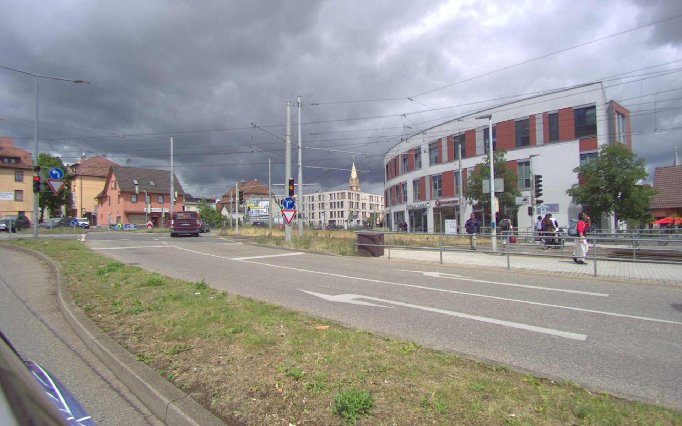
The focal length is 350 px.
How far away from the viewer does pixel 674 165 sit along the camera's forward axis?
48270 mm

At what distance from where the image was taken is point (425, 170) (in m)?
44.0

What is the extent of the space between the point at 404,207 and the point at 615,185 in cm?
2546

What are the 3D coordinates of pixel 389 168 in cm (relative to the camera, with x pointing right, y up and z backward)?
(832, 650, -5470)

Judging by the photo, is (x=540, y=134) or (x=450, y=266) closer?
(x=450, y=266)

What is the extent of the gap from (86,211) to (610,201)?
8836cm

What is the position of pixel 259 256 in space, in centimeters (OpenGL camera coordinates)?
(-284, -162, -1327)

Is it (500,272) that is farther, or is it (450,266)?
(450,266)

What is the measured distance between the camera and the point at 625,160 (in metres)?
25.6

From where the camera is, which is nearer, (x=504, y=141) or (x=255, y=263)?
(x=255, y=263)

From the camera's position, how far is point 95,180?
7719 centimetres

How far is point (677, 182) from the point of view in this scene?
46532 mm

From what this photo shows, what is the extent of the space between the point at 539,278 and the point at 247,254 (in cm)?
1021

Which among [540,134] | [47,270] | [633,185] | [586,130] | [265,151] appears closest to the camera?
[47,270]

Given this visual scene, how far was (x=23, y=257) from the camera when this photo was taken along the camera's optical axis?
11.9m

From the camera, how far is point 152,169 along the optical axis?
6626cm

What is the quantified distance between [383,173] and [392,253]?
4784 centimetres

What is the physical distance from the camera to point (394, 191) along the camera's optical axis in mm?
52664

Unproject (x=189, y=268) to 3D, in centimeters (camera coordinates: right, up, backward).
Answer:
(-418, -156, -1012)

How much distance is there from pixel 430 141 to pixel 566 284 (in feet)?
124

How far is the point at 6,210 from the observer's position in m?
47.6

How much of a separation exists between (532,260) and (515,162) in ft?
86.3

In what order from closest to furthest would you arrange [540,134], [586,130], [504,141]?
[586,130] < [540,134] < [504,141]
